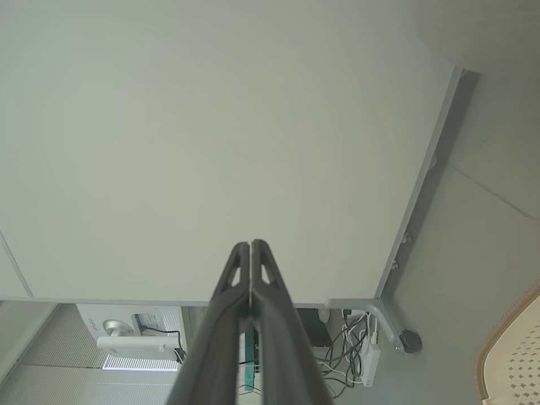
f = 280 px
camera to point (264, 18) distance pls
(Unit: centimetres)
Depth: 57.9 centimetres.

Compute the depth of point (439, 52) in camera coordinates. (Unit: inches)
About 24.9 inches.

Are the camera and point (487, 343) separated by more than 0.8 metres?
No

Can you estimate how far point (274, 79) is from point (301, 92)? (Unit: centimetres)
About 6.7 centimetres, straight-line.

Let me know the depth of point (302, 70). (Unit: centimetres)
It's about 62.5 centimetres away.

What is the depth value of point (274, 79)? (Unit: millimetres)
Maybe 628 millimetres.

